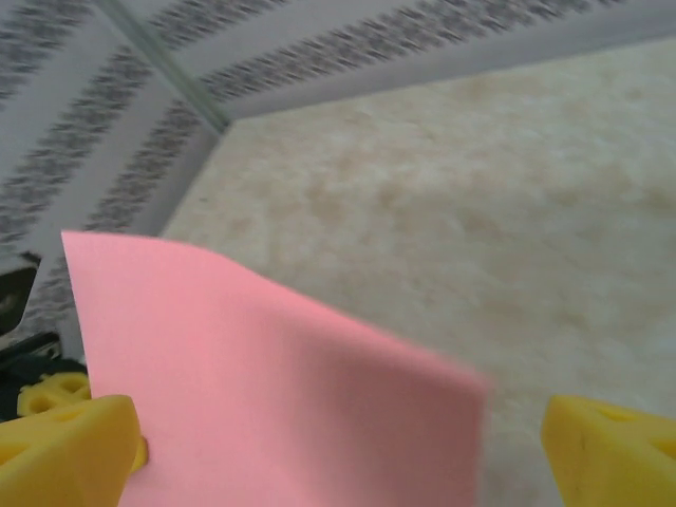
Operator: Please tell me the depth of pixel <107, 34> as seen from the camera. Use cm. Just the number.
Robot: 73.9
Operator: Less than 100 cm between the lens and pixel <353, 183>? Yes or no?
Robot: Yes.
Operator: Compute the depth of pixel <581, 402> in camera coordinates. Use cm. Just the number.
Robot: 8.2
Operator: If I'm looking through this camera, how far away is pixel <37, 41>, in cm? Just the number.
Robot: 66.1
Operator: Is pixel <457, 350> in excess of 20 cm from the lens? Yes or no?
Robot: Yes.
